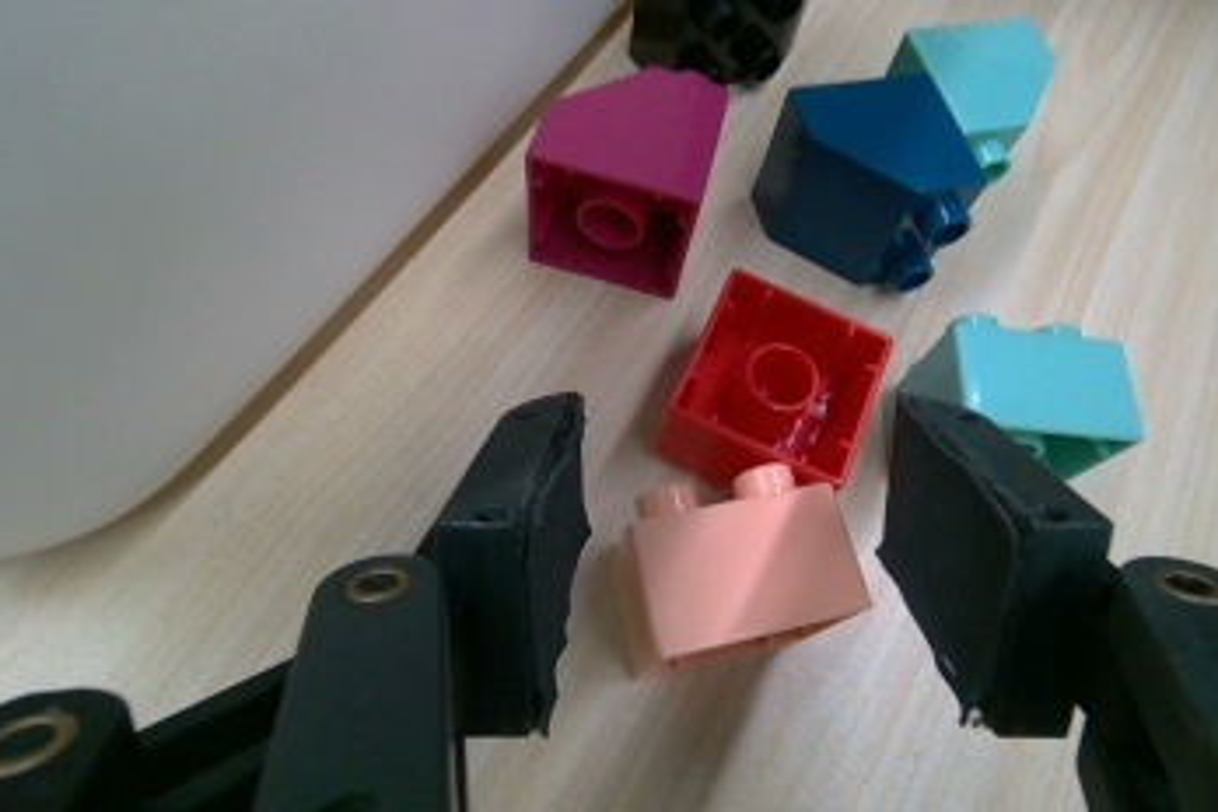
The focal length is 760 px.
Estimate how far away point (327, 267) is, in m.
0.13
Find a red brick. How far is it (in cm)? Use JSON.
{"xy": [778, 379], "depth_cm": 13.7}
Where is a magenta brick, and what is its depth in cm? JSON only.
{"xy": [624, 173], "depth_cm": 13.1}
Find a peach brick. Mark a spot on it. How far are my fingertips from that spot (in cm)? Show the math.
Where the fingertips would meet: at (739, 470), depth ≈ 11.4 cm
Peach brick: at (740, 568), depth ≈ 10.6 cm
Forward = object depth − fingertip depth = 10.6 − 11.4 = -0.8 cm
Right of the fingertips ≈ -0.1 cm
Down from the fingertips ≈ 1.3 cm
Distance = √(forward² + right² + down²) = √((-0.8)² + (-0.1)² + 1.3²) = 1.5 cm
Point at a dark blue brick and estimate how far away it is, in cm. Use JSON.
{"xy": [855, 166], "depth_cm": 14.3}
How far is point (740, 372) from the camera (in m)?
0.13
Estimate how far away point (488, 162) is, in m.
0.17
